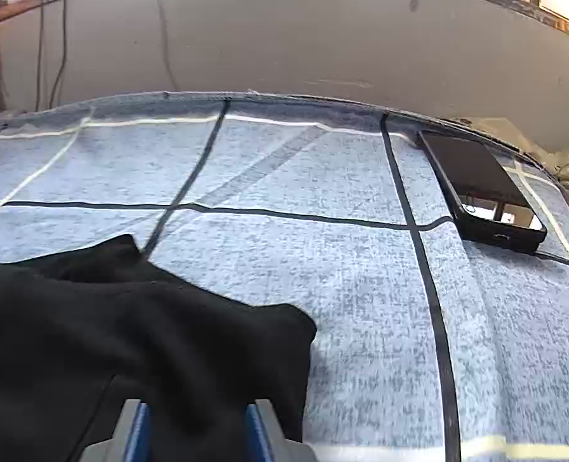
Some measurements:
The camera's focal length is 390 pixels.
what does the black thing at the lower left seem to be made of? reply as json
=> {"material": "fabric"}
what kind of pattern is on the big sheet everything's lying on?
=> checks made of dark and pale lines
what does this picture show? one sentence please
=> a gripper's two fingertips point toward a black cloth lying on a light blue checked cover, with a black phone off to the right.
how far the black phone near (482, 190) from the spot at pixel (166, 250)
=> Roughly 242 mm in a straight line.
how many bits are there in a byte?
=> eight bits
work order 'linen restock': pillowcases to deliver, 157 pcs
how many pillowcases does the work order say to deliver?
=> 157 pcs
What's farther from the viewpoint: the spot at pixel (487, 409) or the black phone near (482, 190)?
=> My answer is the black phone near (482, 190).
